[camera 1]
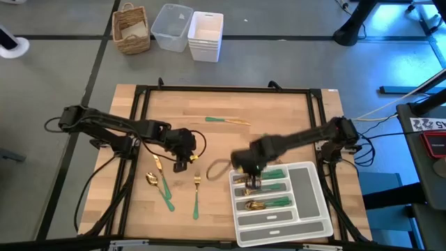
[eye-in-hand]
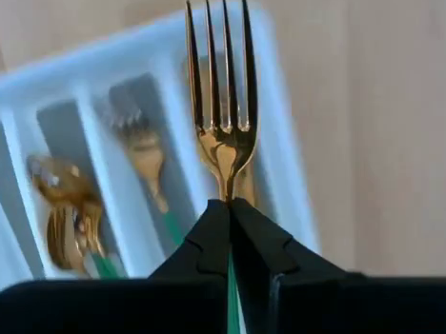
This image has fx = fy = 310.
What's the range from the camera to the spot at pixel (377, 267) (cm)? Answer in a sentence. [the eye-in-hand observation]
The photo places the spot at pixel (377, 267) at a depth of 24.2cm.

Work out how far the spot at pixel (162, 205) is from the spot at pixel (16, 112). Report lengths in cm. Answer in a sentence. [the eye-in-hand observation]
The spot at pixel (162, 205) and the spot at pixel (16, 112) are 12.4cm apart.

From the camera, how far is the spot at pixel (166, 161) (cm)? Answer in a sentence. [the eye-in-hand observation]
Measured from the camera, the spot at pixel (166, 161) is 22.4cm away.

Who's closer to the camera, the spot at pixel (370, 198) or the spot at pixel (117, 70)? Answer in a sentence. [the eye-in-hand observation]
Between the spot at pixel (370, 198) and the spot at pixel (117, 70), the one that comes first in depth is the spot at pixel (117, 70).

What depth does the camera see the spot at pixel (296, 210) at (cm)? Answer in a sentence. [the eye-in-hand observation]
The camera sees the spot at pixel (296, 210) at a depth of 19.3cm.

